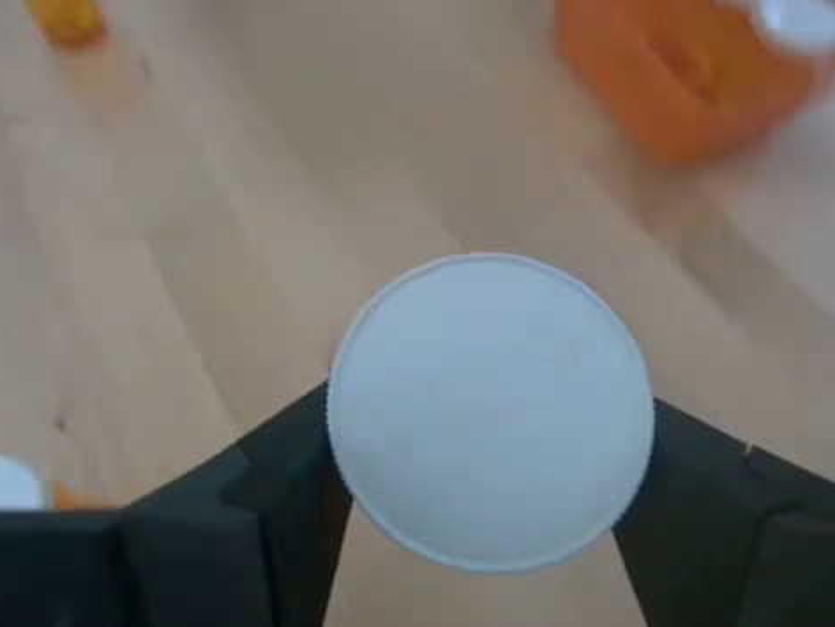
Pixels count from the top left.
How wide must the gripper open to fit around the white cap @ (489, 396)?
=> 4.5 cm
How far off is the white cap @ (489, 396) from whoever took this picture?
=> 8.1 cm
